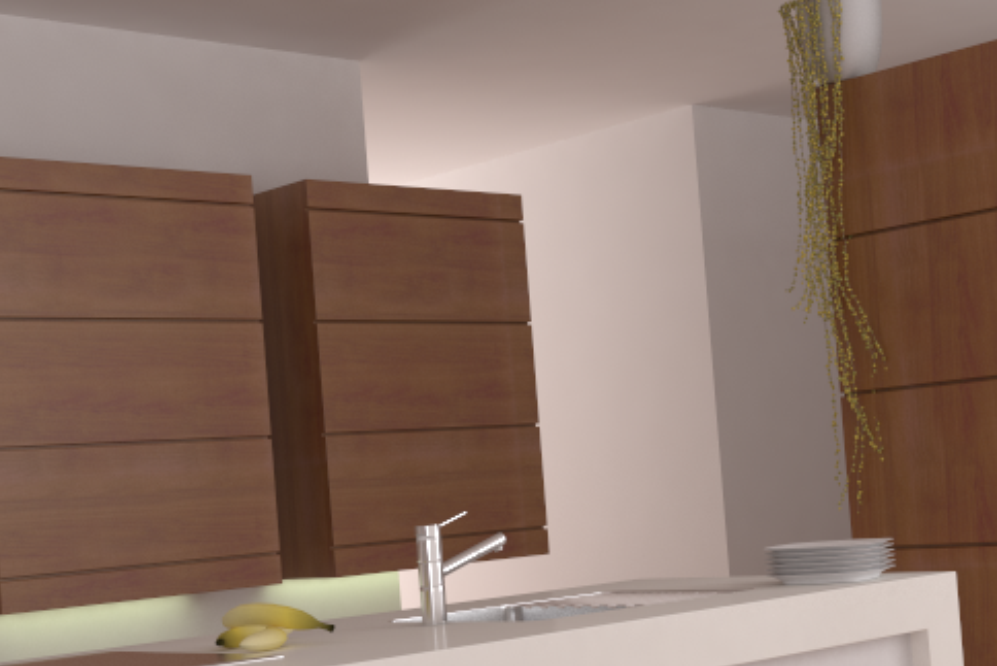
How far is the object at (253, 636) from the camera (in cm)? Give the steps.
Edge pixels: (216, 638), (288, 638)
Real span ≈ 11.7 cm
Span in pixels = 288 − 216 = 72 px
Focal length ≈ 1830 px
Distance from the camera = focal length × real span / span in pixels = 1830 × 11.7 / 72 = 297.4 cm
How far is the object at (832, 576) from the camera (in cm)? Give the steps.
Edge pixels: (775, 580), (892, 569)
Real span ≈ 22.5 cm
Span in pixels = √((892 − 775)² + (580 − 569)²) = 118 px
Distance from the camera = focal length × real span / span in pixels = 1830 × 22.5 / 118 = 348.9 cm
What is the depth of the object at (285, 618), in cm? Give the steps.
Edge pixels: (223, 621), (333, 624)
Real span ≈ 17.7 cm
Span in pixels = √((333 − 223)² + (624 − 621)²) = 110 px
Distance from the camera = focal length × real span / span in pixels = 1830 × 17.7 / 110 = 294.5 cm
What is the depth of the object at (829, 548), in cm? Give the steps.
Edge pixels: (765, 551), (893, 547)
Real span ≈ 24.5 cm
Span in pixels = √((893 − 765)² + (551 − 547)²) = 128 px
Distance from the camera = focal length × real span / span in pixels = 1830 × 24.5 / 128 = 350.3 cm
